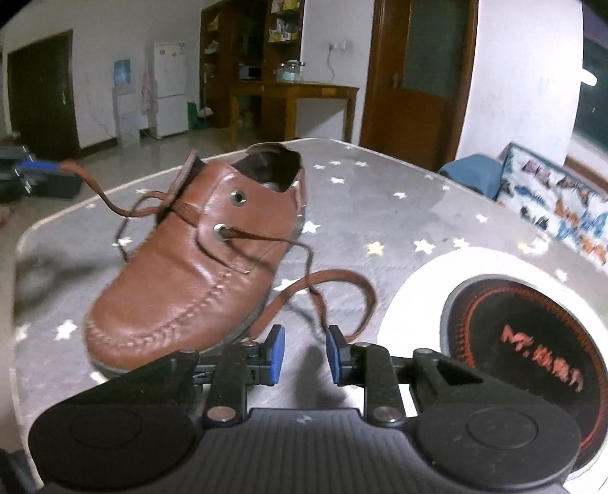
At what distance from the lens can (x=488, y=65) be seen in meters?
1.218

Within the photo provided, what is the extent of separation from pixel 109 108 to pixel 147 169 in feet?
5.945

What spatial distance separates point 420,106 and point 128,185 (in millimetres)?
2315

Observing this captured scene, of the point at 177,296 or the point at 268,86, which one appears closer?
the point at 177,296

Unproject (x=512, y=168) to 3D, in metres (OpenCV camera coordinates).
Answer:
(1.226, -0.556, 1.254)

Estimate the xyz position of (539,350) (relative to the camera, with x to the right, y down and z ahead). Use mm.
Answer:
(216, 81, 182)

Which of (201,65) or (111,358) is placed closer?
(111,358)

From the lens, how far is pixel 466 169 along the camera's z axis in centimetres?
111.0

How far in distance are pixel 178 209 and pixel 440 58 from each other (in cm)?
244.1

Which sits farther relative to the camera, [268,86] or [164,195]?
[268,86]

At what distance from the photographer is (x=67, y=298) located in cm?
19.0

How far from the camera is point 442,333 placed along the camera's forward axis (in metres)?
0.202

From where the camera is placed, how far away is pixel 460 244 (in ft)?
1.001

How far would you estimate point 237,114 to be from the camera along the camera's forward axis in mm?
2193

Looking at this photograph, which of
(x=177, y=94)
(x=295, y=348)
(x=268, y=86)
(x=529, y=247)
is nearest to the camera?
(x=295, y=348)

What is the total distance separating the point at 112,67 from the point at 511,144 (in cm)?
456.8

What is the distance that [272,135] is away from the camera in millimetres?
2993

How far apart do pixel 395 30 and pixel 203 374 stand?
2.613 m

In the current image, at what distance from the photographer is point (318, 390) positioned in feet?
0.520

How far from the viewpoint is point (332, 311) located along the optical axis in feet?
0.695

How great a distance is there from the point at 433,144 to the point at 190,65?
365.8 centimetres

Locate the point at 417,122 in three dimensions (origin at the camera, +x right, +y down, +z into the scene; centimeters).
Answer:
(95.5, -118.2, 202.4)

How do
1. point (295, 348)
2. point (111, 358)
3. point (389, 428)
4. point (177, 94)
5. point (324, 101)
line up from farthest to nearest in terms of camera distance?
point (177, 94), point (324, 101), point (295, 348), point (111, 358), point (389, 428)
